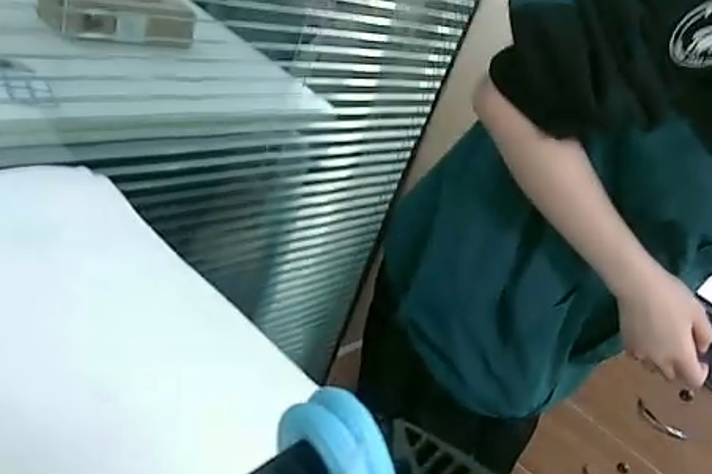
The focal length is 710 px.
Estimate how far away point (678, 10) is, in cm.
62.2
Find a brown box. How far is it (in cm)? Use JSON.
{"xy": [93, 11], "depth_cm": 67.7}
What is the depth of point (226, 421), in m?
0.57
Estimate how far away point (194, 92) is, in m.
0.82
